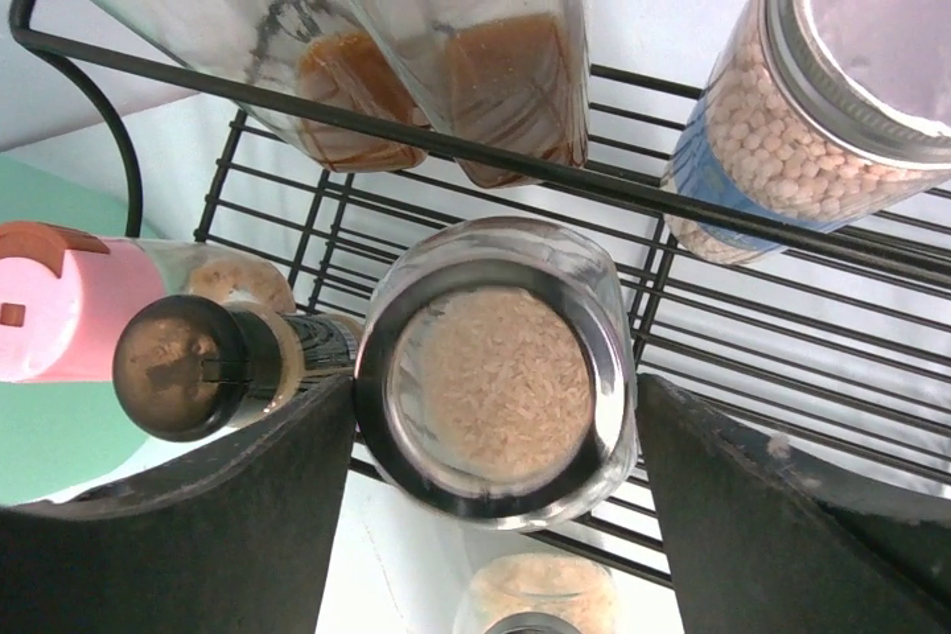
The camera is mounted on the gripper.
<question>If you stood behind the lens, would the black-lidded jar at (214, 362) be on your right compared to the pink-lidded jar at (50, 284)?
A. yes B. no</question>
<answer>A. yes</answer>
<question>A sideways reach starts at the black-lidded jar at (214, 362) and ends at the pink-lidded jar at (50, 284). Which image direction is that, right or left?
A. left B. right</question>
<answer>A. left</answer>
